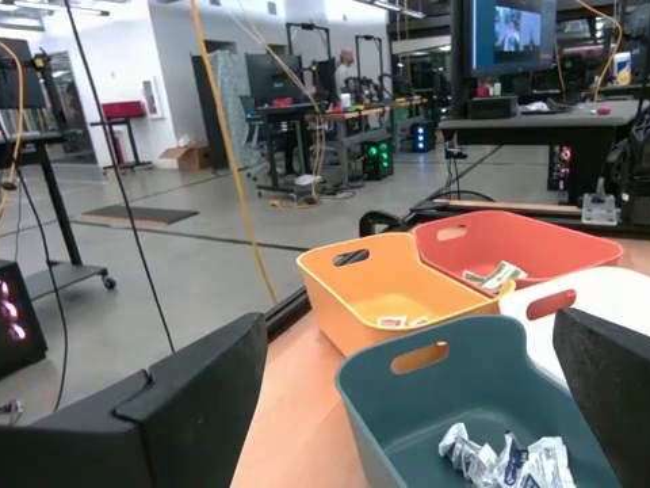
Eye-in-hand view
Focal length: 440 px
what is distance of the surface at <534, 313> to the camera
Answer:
Approximately 1.2 ft
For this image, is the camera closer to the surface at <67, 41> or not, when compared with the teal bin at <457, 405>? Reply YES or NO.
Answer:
NO
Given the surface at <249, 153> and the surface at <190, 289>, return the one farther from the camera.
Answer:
The surface at <249, 153>
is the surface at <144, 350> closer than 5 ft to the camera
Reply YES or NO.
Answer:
NO
